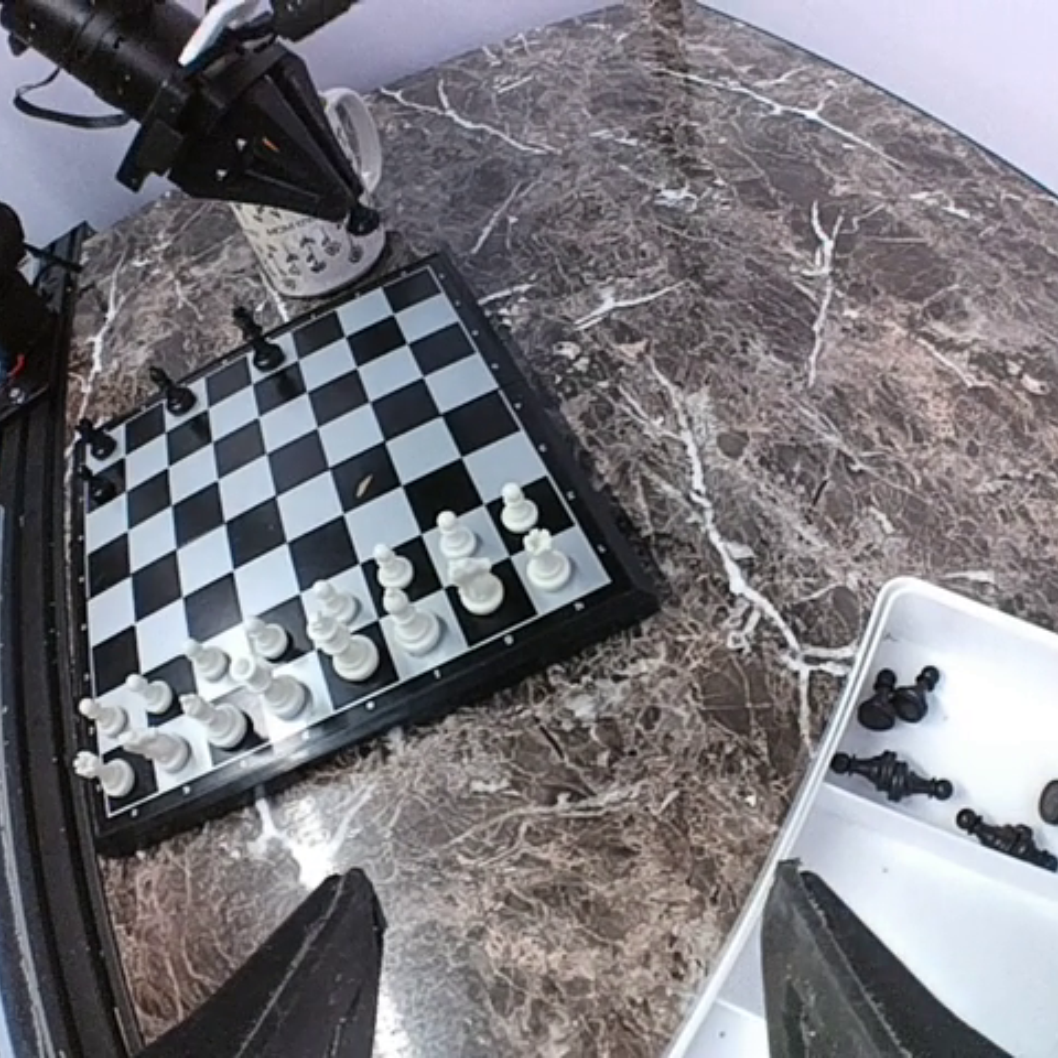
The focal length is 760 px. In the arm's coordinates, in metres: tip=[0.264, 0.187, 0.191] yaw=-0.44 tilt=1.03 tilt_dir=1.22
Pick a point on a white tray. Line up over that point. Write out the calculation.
White tray: at (1056, 964)
Going straight down, the gripper lands at: (642, 946)
Error right in the image ≈ 0.154 m
Error up in the image ≈ -0.028 m
Image right, in the arm's axes = (cos(yaw), sin(yaw)) = (cos(-0.44), sin(-0.44)) = (0.905, -0.426)
Image up, in the arm's axes = (-sin(yaw), cos(yaw)) = (0.426, 0.905)
Move = error right * image right + error up * image up = 0.154 * (0.905, -0.426) + (-0.028) * (0.426, 0.905) = (0.127, -0.091) m
New position = tip + move = (0.264, 0.187) + (0.127, -0.091) = (0.391, 0.096) m
Distance to move = sqrt(0.127^2 + (-0.091)^2) = 0.156 m
Lined up before moving (within 0.02 m)? 0.156 >= 0.02, so no
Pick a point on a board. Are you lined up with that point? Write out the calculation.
Board: at (400, 417)
Going straight down, the gripper lands at: (642, 946)
Error right in the image ≈ -0.112 m
Error up in the image ≈ 0.248 m
Image right, in the arm's axes = (cos(yaw), sin(yaw)) = (cos(-0.44), sin(-0.44)) = (0.905, -0.426)
Image up, in the arm's axes = (-sin(yaw), cos(yaw)) = (0.426, 0.905)
Move = error right * image right + error up * image up = -0.112 * (0.905, -0.426) + 0.248 * (0.426, 0.905) = (0.004, 0.272) m
New position = tip + move = (0.264, 0.187) + (0.004, 0.272) = (0.268, 0.459) m
Distance to move = sqrt(0.004^2 + 0.272^2) = 0.272 m
Lined up (within 0.02 m)? 0.272 >= 0.02, so no
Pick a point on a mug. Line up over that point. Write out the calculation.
Mug: at (307, 254)
Going straight down, the gripper lands at: (642, 946)
Error right in the image ≈ -0.190 m
Error up in the image ≈ 0.381 m
Image right, in the arm's axes = (cos(yaw), sin(yaw)) = (cos(-0.44), sin(-0.44)) = (0.905, -0.426)
Image up, in the arm's axes = (-sin(yaw), cos(yaw)) = (0.426, 0.905)
Move = error right * image right + error up * image up = -0.190 * (0.905, -0.426) + 0.381 * (0.426, 0.905) = (-0.010, 0.426) m
New position = tip + move = (0.264, 0.187) + (-0.010, 0.426) = (0.254, 0.613) m
Distance to move = sqrt((-0.010)^2 + 0.426^2) = 0.426 m
Lined up before moving (within 0.02 m)? 0.426 >= 0.02, so no
